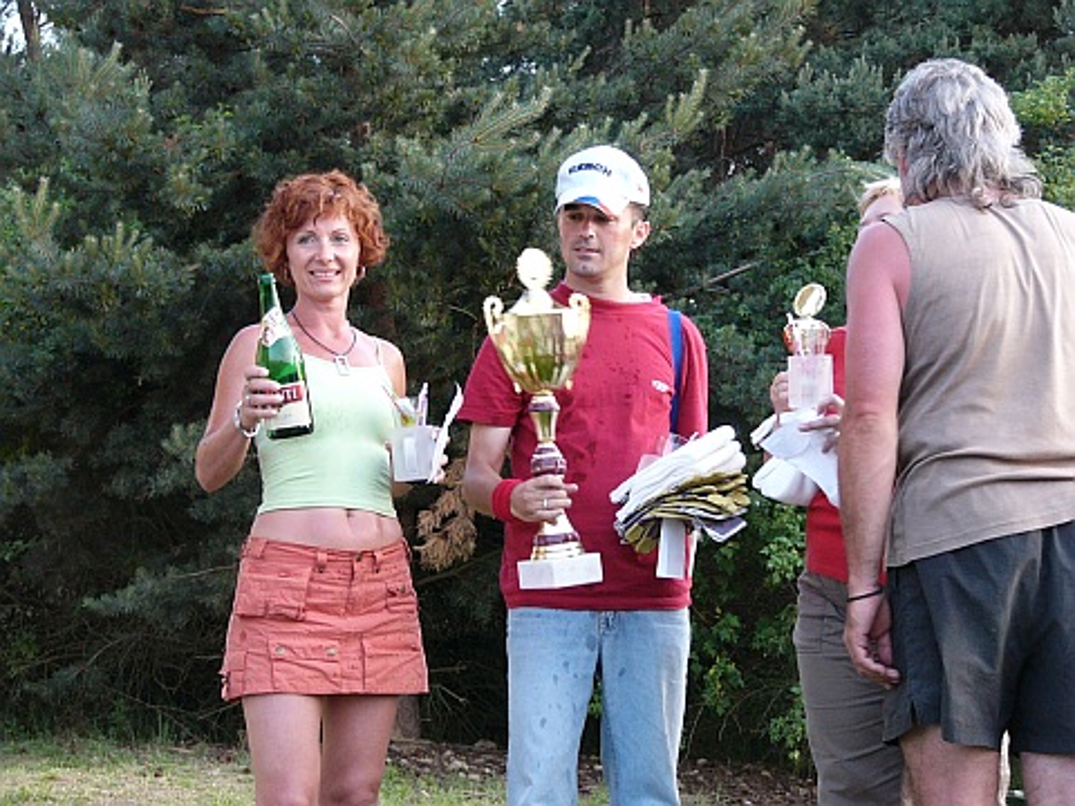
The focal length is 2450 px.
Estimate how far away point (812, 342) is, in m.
4.508
